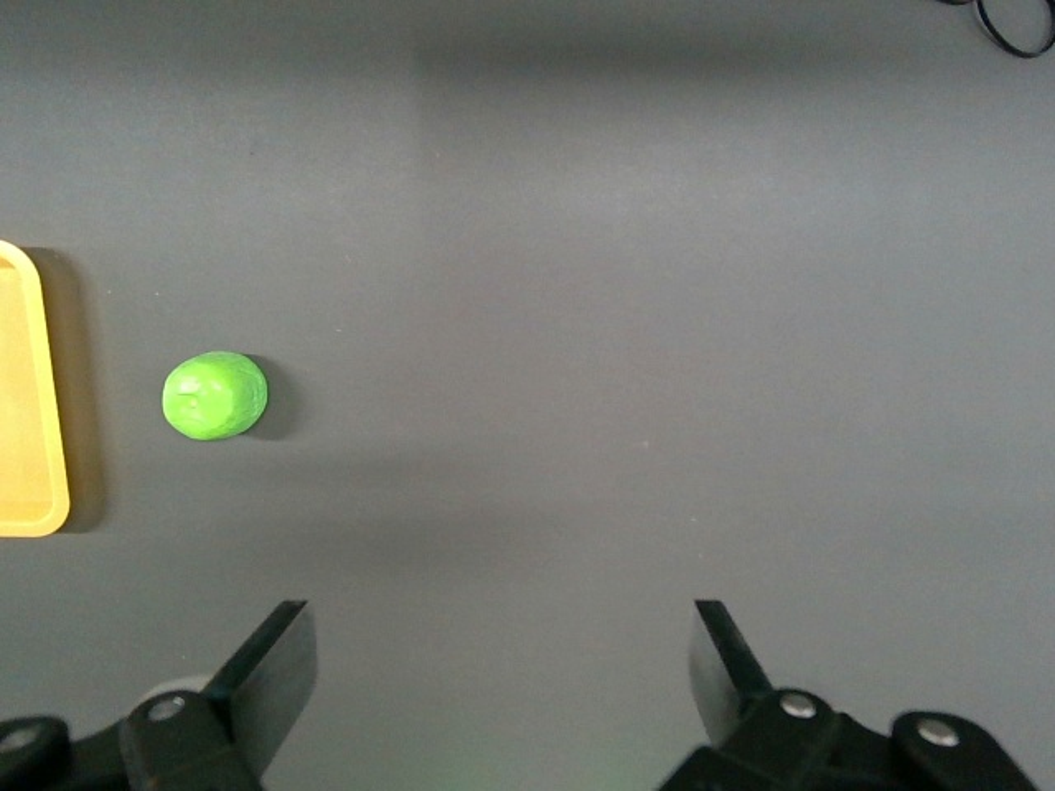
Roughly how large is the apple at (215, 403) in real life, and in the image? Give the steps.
True size ≈ 7.5 cm
Opposite edges: (215, 351), (215, 440)
Apparent size = 440 - 351 = 89 px
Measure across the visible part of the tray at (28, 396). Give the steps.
True size ≈ 24.3 cm
Opposite edges: (36, 269), (36, 536)
Apparent size = 536 - 269 = 267 px
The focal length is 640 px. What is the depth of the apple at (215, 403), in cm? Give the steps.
Depth = focal length * true size / apparent size = 640 * 7.5 / 89 = 53.9 cm
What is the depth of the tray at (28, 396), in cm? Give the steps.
Depth = focal length * true size / apparent size = 640 * 24.3 / 267 = 58.2 cm
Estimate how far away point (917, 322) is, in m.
0.559
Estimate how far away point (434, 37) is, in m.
0.522
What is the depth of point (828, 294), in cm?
55.5
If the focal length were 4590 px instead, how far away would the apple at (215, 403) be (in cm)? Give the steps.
Depth = focal length * true size / apparent size = 4590 * 7.5 / 89 = 386.8 cm
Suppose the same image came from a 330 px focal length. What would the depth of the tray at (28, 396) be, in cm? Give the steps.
Depth = focal length * true size / apparent size = 330 * 24.3 / 267 = 30.0 cm
